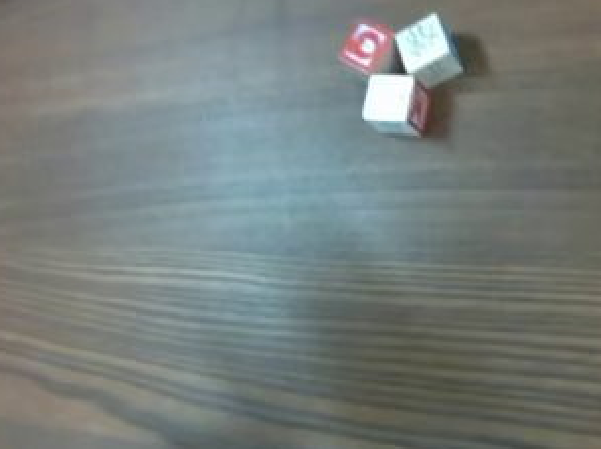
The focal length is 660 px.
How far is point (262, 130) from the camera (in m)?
0.488
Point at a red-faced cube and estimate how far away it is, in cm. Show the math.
Location: (369, 55)
Opposite edges: (348, 36), (397, 63)
Apparent size = √((397 − 348)² + (63 − 36)²) = 56 px
True size ≈ 3.8 cm
Distance from the camera = focal length × true size ÷ apparent size = 660 × 3.8 ÷ 56 = 44.8 cm
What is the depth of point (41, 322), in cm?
56.1
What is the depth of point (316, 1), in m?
0.482
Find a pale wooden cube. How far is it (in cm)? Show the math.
Location: (427, 49)
Opposite edges: (414, 25), (442, 81)
Apparent size = √((442 − 414)² + (81 − 25)²) = 63 px
True size ≈ 3.8 cm
Distance from the camera = focal length × true size ÷ apparent size = 660 × 3.8 ÷ 63 = 39.8 cm
